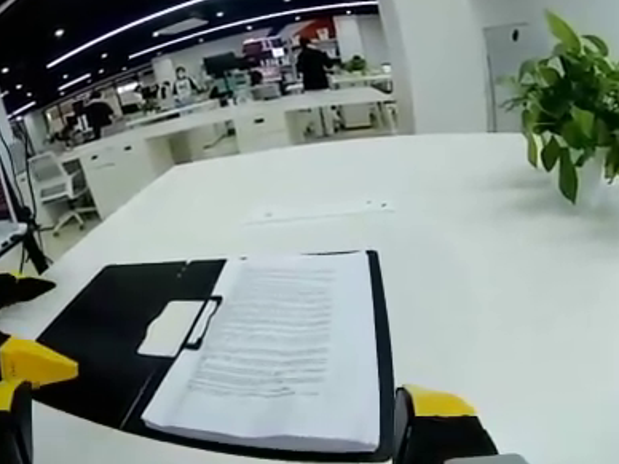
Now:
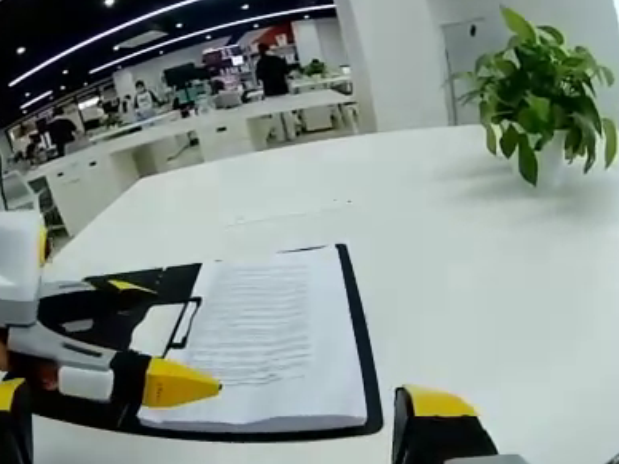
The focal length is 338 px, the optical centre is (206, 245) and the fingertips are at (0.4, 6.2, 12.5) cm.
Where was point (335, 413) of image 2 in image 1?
[346, 437]
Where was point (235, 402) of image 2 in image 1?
[244, 413]
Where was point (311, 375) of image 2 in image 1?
[326, 392]
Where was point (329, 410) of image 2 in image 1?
[341, 433]
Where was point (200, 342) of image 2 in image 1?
[215, 344]
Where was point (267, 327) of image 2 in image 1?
[285, 335]
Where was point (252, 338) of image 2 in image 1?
[269, 346]
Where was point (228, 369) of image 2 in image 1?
[241, 376]
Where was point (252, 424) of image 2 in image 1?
[260, 439]
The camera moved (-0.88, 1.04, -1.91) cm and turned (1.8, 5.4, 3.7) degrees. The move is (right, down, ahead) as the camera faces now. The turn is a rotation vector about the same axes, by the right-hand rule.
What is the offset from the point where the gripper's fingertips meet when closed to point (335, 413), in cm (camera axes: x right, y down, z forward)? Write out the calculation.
In image 1: (346, 437)
Lens distortion: too large to triangulate
Depth ≈ 24.3 cm
Right of the camera ≈ 10.8 cm
Down from the camera ≈ 14.1 cm
Offset = (right, down, depth) - fingertips = (10.8, 14.1, 24.3) - (0.4, 6.2, 12.5) = (10.4, 7.9, 11.8) cm
Would closing now pinch that exact spot? no
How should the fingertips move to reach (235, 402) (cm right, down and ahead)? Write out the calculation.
In image 1: (244, 413)
Lens distortion: too large to triangulate
Depth ≈ 28.8 cm
Right of the camera ≈ 2.7 cm
Down from the camera ≈ 14.6 cm
Offset = (right, down, depth) - fingertips = (2.7, 14.6, 28.8) - (0.4, 6.2, 12.5) = (2.3, 8.4, 16.3) cm
Would closing now pinch that exact spot? no
